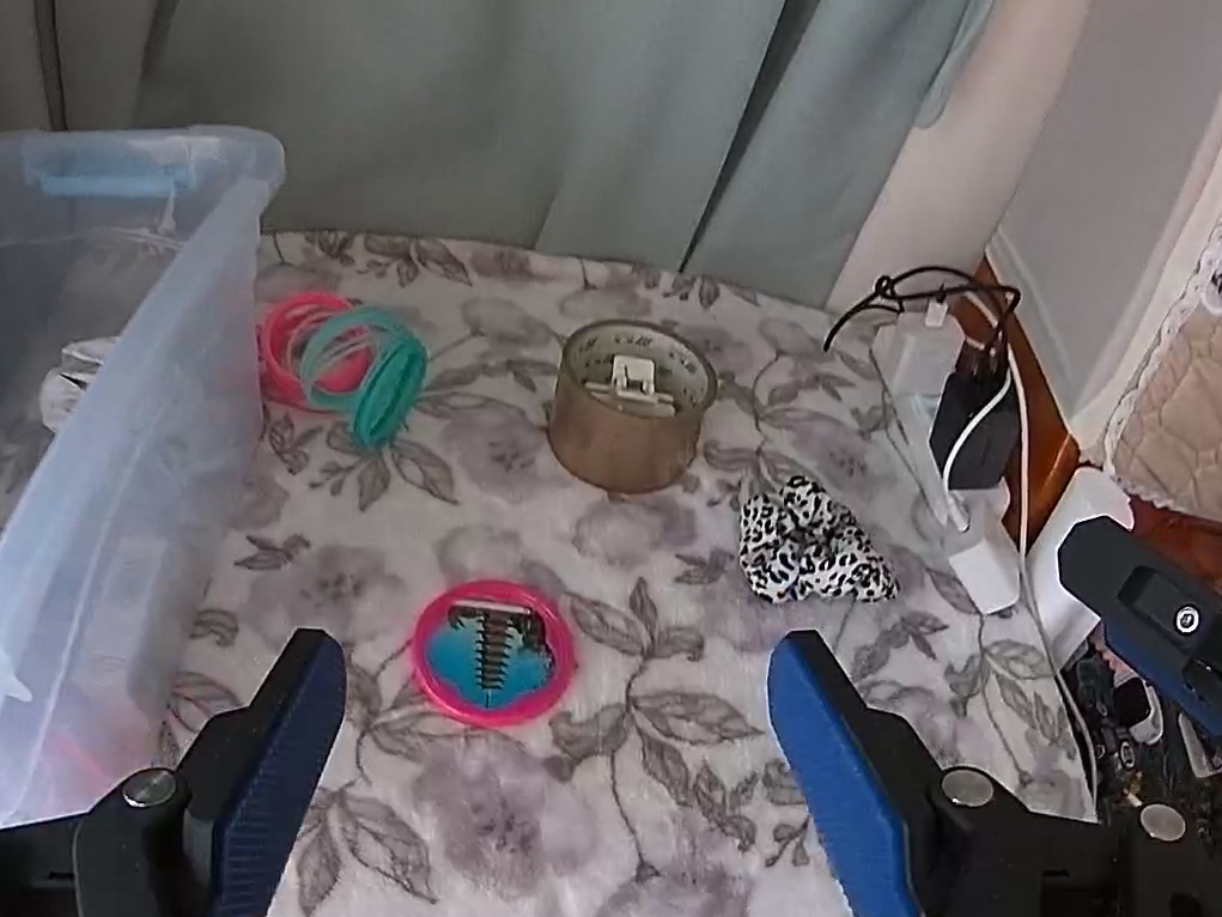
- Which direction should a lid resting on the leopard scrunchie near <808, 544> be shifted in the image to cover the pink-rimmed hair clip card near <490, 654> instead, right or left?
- left
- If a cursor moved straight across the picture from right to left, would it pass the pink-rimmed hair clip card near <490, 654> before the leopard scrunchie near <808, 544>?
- no
